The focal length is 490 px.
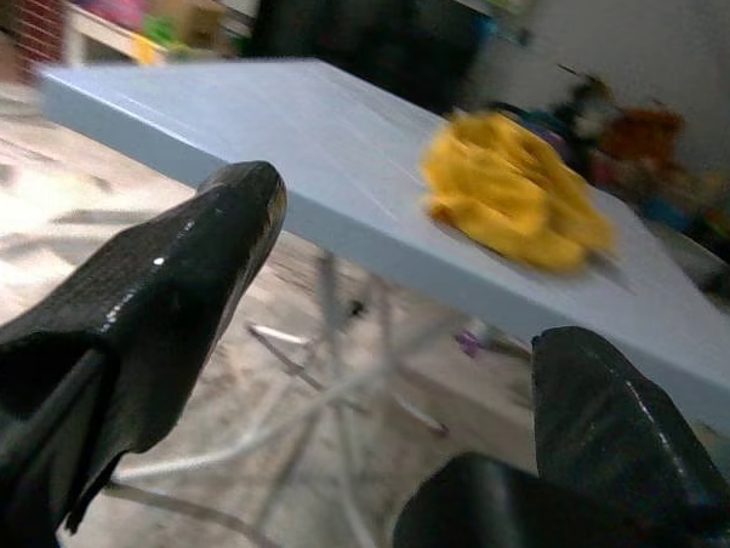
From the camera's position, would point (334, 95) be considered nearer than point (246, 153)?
No

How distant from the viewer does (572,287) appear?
43.5 centimetres

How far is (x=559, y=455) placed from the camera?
3.27 inches

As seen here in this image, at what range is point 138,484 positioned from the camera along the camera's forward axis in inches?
32.92

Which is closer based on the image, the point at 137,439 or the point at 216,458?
the point at 137,439

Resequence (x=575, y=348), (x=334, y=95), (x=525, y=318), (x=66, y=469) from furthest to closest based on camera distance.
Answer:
(x=334, y=95), (x=525, y=318), (x=575, y=348), (x=66, y=469)

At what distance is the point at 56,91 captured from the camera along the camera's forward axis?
420 millimetres

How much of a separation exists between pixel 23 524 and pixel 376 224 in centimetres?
35.6

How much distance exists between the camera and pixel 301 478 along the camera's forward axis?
927 millimetres

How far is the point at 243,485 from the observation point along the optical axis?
2.899 feet

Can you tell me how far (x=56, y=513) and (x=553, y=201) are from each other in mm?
454

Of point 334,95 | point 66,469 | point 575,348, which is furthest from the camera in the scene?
point 334,95

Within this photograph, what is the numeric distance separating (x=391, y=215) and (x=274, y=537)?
0.667 metres

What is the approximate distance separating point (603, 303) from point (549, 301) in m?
0.070

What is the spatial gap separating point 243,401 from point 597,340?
1.018 m

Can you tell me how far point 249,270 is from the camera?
0.251ft

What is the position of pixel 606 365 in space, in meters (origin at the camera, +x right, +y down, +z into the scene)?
(0.041, 0.015, 0.082)

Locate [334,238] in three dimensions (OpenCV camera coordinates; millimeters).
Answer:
(-26, -29, 406)

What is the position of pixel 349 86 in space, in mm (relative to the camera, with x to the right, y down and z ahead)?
(-28, -331, 868)

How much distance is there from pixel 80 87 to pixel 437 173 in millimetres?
322

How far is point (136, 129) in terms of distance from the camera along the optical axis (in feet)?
1.357

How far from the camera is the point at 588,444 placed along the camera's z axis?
7.8 cm

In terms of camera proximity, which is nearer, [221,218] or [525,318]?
[221,218]
